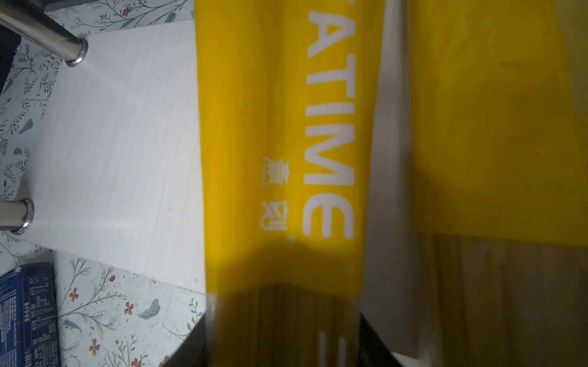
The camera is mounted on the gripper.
For this image, determine the depth of the surface at column 491, row 44.
~8.5 cm

Of the surface at column 410, row 130 and the surface at column 101, row 313, which has the smaller depth?
The surface at column 410, row 130

Need depth of the surface at column 132, row 165 from the camera.
~16.6 cm

How far off is the surface at column 471, row 99 from whoever took this picture?
~8.5 cm

Can you tell how far the surface at column 424, row 251 is from the camera?
~9.2 cm

Along the viewing direction, how far away is the surface at column 491, row 65?
~8.4 cm

